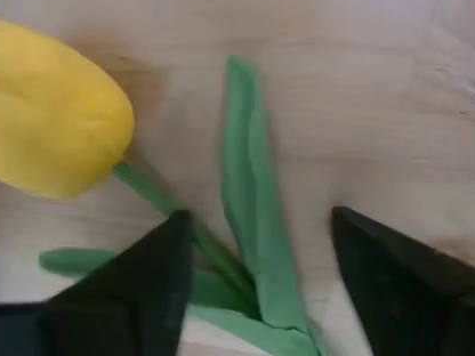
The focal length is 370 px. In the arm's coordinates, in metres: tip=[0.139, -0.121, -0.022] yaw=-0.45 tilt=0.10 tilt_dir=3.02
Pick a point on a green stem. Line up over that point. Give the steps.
Green stem: pixel (158, 196)
Spot straight below the gripper: (260, 218)
Offset right in the picture ≈ -0.028 m
Offset up in the picture ≈ 0.010 m
Picture right, in the arm's axes = (cos(yaw), sin(yaw)) = (cos(-0.45), sin(-0.45)) = (0.900, -0.435)
Picture up, in the arm's axes = (-sin(yaw), cos(yaw)) = (0.435, 0.900)
Move = offset right × picture right + offset up × picture up = -0.028 × (0.900, -0.435) + 0.010 × (0.435, 0.900) = (-0.021, 0.021) m
Target = tip + move = (0.139, -0.121) + (-0.021, 0.021) = (0.118, -0.100) m
Distance to move = √((-0.021)² + 0.021²) = 0.030 m
Lined up already (within 0.02 m)? 0.030 ≥ 0.02, so no
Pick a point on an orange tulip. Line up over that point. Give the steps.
Orange tulip: pixel (19, 106)
Spot straight below the gripper: (260, 218)
Offset right in the picture ≈ -0.047 m
Offset up in the picture ≈ 0.040 m
Picture right, in the arm's axes = (cos(yaw), sin(yaw)) = (cos(-0.45), sin(-0.45)) = (0.900, -0.435)
Picture up, in the arm's axes = (-sin(yaw), cos(yaw)) = (0.435, 0.900)
Move = offset right × picture right + offset up × picture up = -0.047 × (0.900, -0.435) + 0.040 × (0.435, 0.900) = (-0.025, 0.056) m
Target = tip + move = (0.139, -0.121) + (-0.025, 0.056) = (0.114, -0.065) m
Distance to move = √((-0.025)² + 0.056²) = 0.061 m
Lined up already (within 0.02 m)? 0.061 ≥ 0.02, so no
